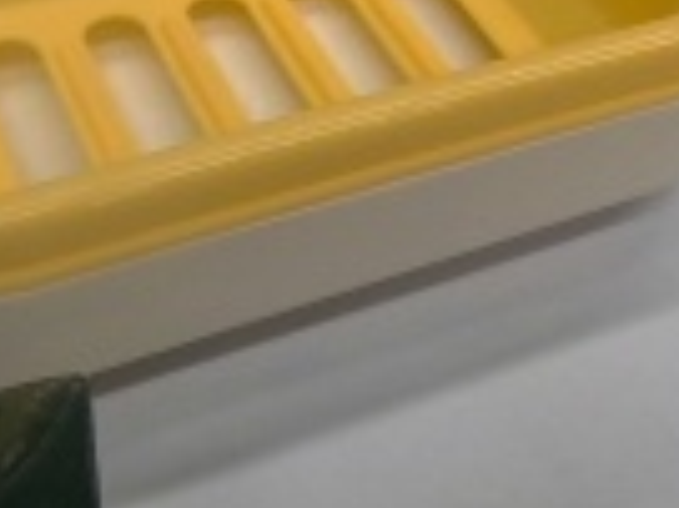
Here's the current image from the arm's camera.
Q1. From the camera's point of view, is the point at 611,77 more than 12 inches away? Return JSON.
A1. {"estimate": false}

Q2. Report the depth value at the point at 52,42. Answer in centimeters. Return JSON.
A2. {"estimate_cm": 18}

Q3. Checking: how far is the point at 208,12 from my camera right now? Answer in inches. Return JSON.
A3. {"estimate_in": 8}

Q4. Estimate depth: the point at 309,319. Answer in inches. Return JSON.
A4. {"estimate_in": 6}

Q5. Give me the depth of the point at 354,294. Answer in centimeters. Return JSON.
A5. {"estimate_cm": 16}

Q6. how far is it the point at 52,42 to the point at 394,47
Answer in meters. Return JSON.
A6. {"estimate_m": 0.05}

